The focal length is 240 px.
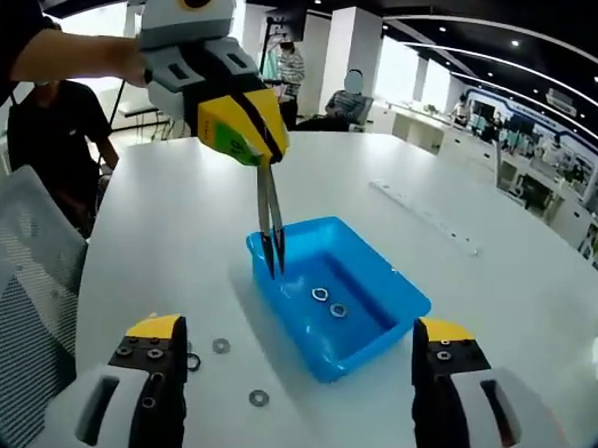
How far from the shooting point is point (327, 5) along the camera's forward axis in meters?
3.063

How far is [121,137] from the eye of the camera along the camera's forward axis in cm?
300.3

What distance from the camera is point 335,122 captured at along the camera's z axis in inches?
87.37

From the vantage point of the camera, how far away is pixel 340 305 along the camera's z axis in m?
0.248

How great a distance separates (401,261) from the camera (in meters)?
0.326

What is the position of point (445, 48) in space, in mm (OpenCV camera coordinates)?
(3283, -3884, 3588)

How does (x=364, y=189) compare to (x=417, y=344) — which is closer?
(x=417, y=344)

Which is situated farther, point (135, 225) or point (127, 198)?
point (127, 198)

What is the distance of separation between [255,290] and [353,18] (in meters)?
4.622

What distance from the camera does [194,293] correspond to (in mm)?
239

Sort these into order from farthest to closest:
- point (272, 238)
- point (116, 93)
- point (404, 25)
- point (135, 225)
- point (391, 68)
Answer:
point (391, 68) > point (404, 25) > point (116, 93) > point (135, 225) > point (272, 238)

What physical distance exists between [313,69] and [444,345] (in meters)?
4.830

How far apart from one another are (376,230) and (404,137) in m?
3.191

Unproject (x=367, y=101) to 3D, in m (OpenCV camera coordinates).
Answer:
(0.716, -1.278, 2.221)

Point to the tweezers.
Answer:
[269,220]

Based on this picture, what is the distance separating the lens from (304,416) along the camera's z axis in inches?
5.88

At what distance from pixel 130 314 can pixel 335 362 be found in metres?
0.206

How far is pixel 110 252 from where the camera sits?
258 millimetres
